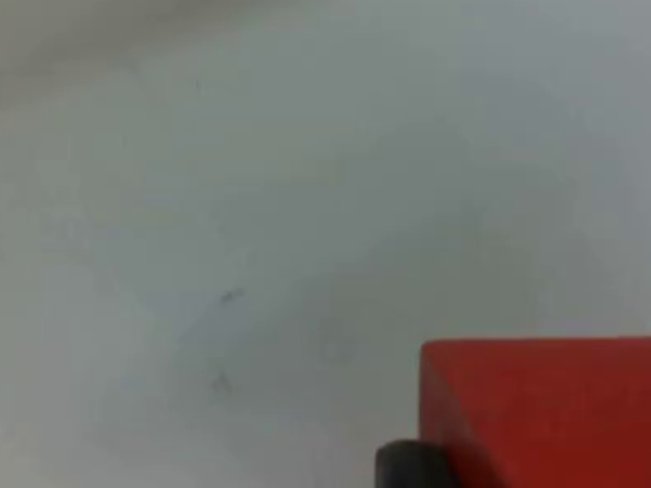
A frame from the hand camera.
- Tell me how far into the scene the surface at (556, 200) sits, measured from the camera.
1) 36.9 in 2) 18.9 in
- 2)
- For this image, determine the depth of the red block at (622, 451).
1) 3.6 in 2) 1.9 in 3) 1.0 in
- 1)
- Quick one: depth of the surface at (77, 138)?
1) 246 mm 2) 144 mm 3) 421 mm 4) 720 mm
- 3)
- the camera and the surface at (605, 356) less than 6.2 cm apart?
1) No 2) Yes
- 1)
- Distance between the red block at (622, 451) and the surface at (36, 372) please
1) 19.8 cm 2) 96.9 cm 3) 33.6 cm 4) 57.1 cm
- 3)
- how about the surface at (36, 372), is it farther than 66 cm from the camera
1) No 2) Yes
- 1)
